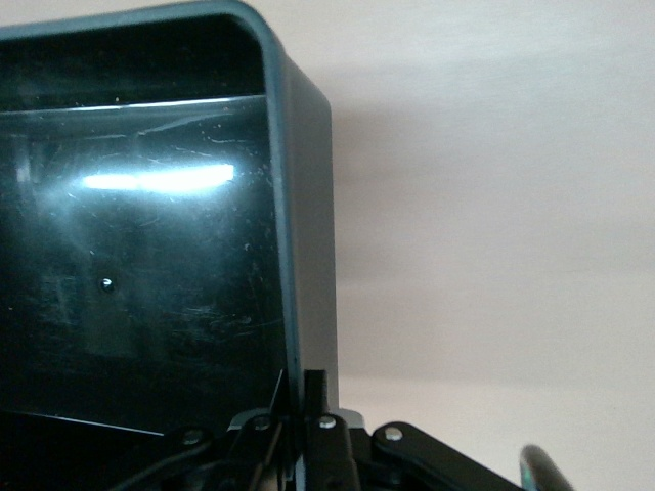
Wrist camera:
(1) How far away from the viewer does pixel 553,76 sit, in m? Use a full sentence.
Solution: In camera coordinates, pixel 553,76 has a depth of 0.256 meters.
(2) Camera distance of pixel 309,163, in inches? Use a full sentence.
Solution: Pixel 309,163 has a depth from the camera of 5.3 inches.
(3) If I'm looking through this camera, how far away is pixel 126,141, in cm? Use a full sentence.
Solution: Seen from the camera, pixel 126,141 lies at a depth of 22.4 centimeters.
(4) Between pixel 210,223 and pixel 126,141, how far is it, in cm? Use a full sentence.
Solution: Going straight from pixel 126,141 to pixel 210,223 covers 6.6 centimeters.
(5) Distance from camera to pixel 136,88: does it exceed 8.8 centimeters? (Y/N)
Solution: Y
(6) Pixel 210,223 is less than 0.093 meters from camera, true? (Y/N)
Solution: N
